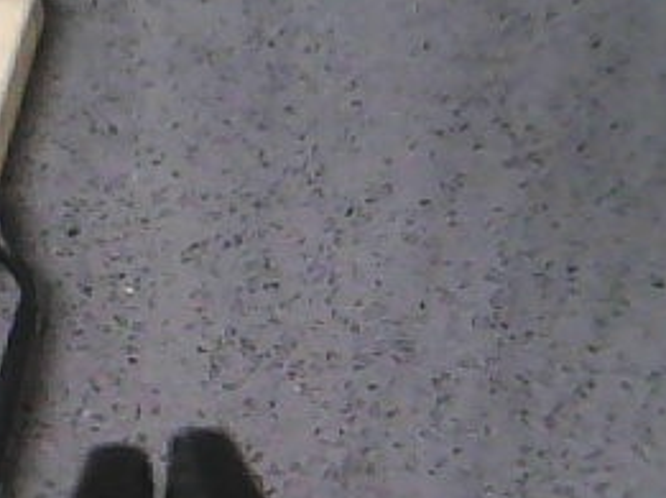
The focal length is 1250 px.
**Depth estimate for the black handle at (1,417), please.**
0.272 metres

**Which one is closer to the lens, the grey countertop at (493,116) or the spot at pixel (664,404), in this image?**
the spot at pixel (664,404)

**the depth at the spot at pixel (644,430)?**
0.294 metres

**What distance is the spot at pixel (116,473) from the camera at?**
0.104 metres

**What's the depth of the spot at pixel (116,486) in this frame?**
0.101 metres

